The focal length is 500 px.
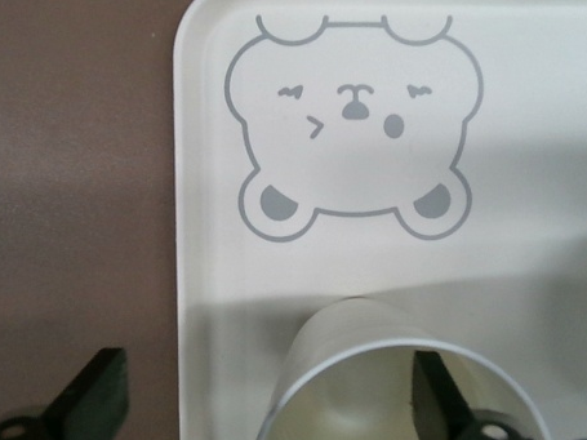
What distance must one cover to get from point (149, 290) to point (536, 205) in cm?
16.2

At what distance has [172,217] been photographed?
8.03 inches

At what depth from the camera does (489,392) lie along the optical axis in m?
0.18

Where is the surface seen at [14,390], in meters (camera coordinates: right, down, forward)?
(-0.114, 0.070, 0.210)

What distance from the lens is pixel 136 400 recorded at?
210mm

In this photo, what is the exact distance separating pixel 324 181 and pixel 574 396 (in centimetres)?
13.7

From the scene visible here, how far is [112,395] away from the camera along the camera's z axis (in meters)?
0.14

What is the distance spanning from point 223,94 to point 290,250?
0.222ft

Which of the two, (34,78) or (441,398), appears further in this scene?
(34,78)

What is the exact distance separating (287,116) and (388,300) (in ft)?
0.28

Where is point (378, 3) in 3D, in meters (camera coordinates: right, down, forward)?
(0.034, -0.087, 0.194)

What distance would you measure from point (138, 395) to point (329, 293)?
0.09 meters

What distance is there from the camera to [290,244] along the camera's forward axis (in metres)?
0.20

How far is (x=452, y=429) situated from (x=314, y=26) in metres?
0.15

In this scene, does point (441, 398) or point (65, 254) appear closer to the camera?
point (441, 398)

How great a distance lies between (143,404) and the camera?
0.21 meters

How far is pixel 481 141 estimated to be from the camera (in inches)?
7.87

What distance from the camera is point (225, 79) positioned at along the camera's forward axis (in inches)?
7.70

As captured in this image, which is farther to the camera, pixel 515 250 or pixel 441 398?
pixel 515 250

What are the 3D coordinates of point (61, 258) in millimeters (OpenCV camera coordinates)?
(-94, 16, 205)

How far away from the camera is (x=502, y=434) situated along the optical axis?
107 millimetres
